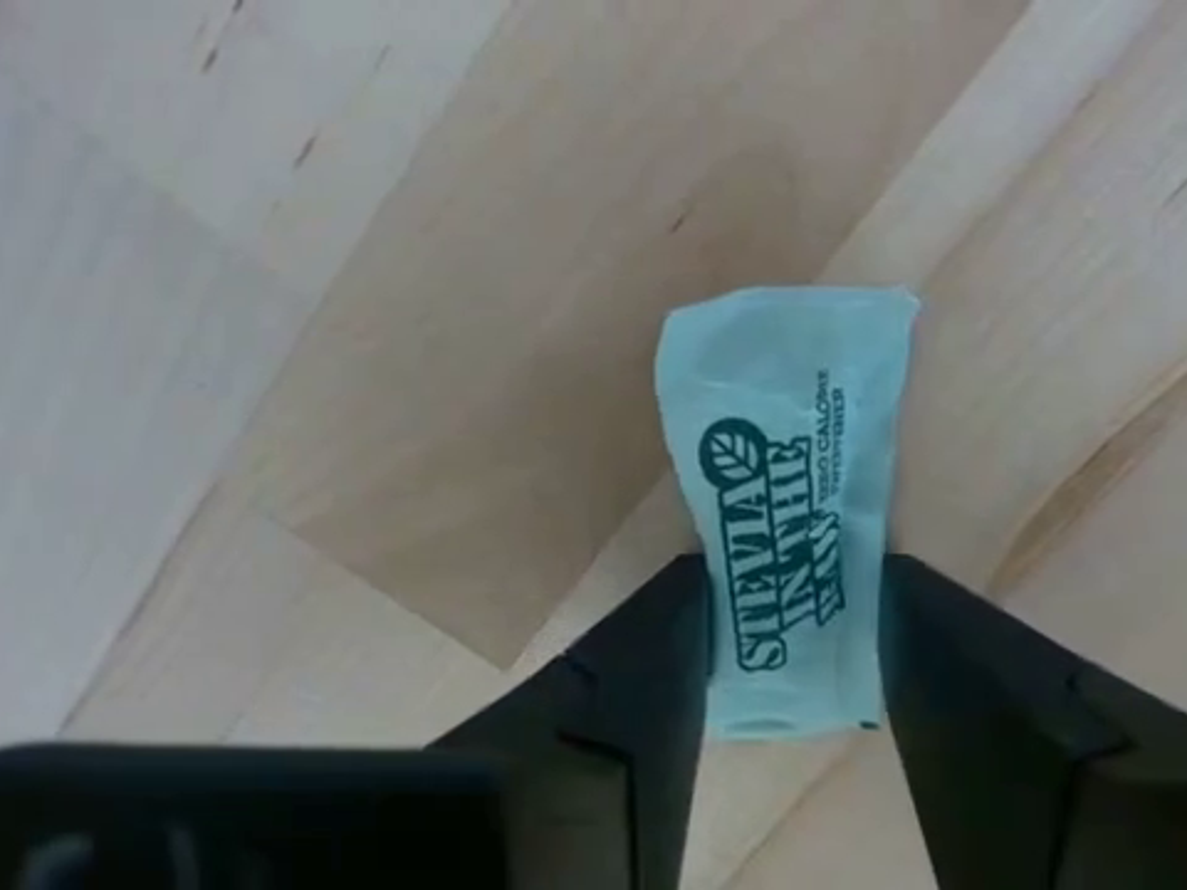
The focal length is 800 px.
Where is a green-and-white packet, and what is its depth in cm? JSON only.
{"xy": [782, 357], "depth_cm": 8.7}
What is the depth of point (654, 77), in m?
0.083
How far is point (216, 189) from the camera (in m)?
0.087
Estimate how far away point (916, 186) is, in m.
0.086
